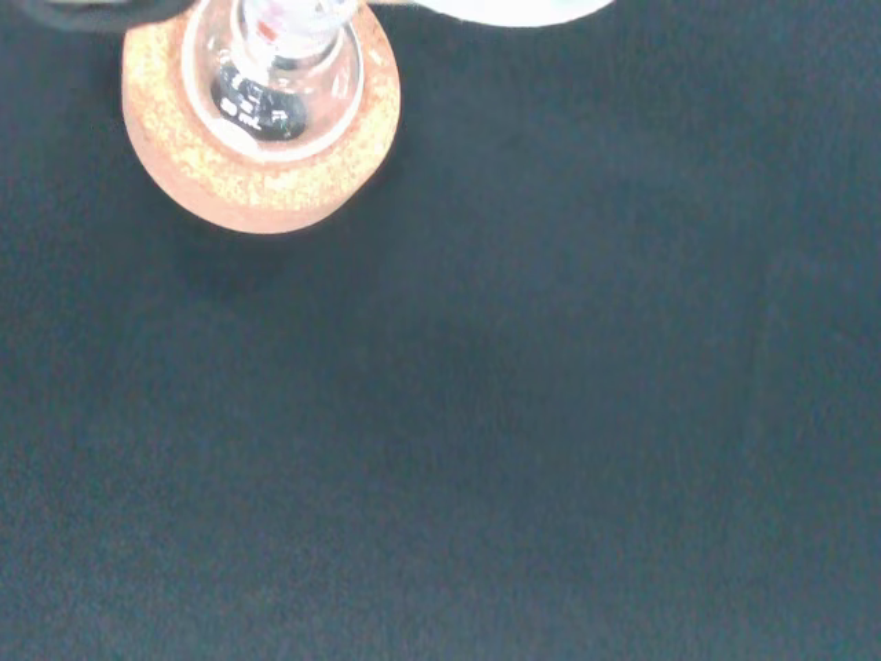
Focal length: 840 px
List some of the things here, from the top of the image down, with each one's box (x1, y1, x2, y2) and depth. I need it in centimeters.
clear glass flask: [182, 0, 363, 162]; 22.6 cm
round cork ring: [123, 4, 401, 234]; 23.3 cm

